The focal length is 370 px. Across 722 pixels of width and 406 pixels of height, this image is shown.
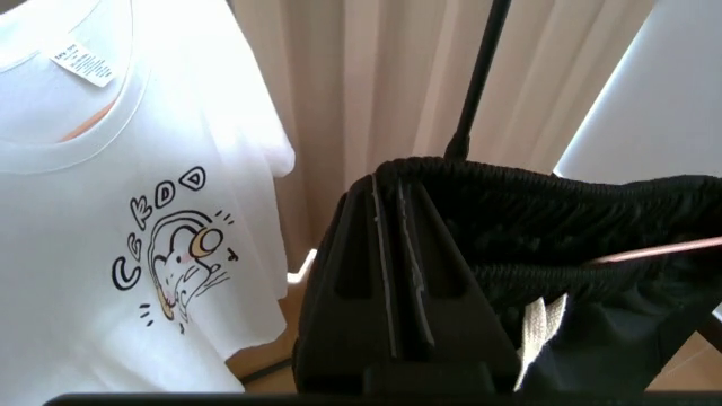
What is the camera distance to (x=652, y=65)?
118.2 cm

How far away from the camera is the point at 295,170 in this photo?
1.007 m

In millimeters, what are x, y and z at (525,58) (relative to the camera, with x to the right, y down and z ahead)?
(496, -440, 1079)

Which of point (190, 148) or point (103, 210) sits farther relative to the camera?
point (190, 148)

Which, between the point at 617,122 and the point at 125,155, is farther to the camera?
the point at 617,122

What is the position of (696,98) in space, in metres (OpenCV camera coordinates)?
(0.991, -0.315, 1.059)

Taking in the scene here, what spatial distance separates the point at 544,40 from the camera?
3.477 feet

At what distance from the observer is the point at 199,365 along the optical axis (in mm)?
557

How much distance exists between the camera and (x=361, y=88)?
2.956 ft

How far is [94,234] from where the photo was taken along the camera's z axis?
13.55 inches

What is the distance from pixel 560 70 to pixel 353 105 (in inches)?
29.47

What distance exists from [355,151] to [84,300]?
2.590ft

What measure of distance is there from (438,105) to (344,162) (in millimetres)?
321

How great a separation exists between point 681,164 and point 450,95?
747mm

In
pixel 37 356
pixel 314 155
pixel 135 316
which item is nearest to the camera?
pixel 37 356

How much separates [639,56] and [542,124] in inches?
14.25

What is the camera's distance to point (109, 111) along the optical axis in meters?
0.339

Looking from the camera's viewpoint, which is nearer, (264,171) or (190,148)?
(190,148)

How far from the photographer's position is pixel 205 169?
18.89 inches

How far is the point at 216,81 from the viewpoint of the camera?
0.466m

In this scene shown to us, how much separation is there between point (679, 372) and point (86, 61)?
162.3 cm

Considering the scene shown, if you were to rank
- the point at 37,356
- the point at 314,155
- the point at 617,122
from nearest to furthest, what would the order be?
1. the point at 37,356
2. the point at 314,155
3. the point at 617,122

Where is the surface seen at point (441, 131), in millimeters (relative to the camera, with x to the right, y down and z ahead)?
(262, -234, 1152)
